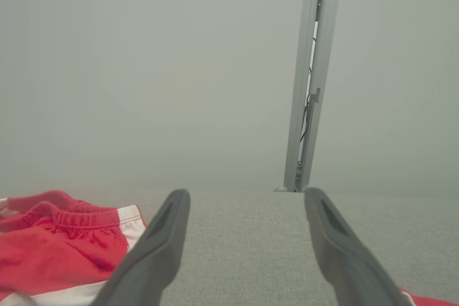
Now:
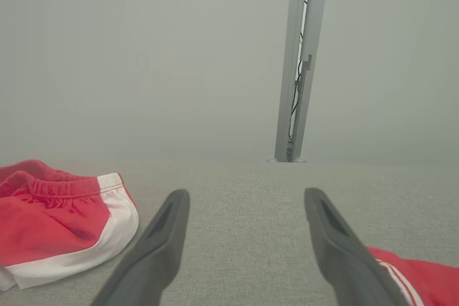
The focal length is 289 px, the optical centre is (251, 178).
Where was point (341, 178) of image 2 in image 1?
[349, 210]
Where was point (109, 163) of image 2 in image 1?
[123, 192]
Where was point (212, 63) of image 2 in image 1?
[225, 95]
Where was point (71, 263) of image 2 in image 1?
[91, 293]
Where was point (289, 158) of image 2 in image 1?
[298, 185]
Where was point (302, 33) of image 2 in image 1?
[311, 68]
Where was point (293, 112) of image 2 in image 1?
[301, 139]
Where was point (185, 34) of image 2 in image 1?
[200, 69]
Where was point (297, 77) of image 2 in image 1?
[307, 103]
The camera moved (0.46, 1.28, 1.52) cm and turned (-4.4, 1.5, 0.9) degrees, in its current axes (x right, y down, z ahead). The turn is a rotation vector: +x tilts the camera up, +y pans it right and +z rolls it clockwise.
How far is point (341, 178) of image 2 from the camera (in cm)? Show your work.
In image 1: (349, 210)
Lens distortion: small
Without the rotation = (349, 210) rotated by (4.4, -1.5, -0.9) degrees = (340, 186)
Shift in y = 186 - 178 = 8 px, too small to triangulate
Depth by eye ≈ 40.6 cm
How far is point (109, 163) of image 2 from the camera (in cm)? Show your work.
In image 1: (123, 192)
Lens distortion: small
Without the rotation = (123, 192) rotated by (4.4, -1.5, -0.9) degrees = (114, 172)
Shift in y = 172 - 163 = 9 px, too small to triangulate
Depth by eye ≈ 43.9 cm
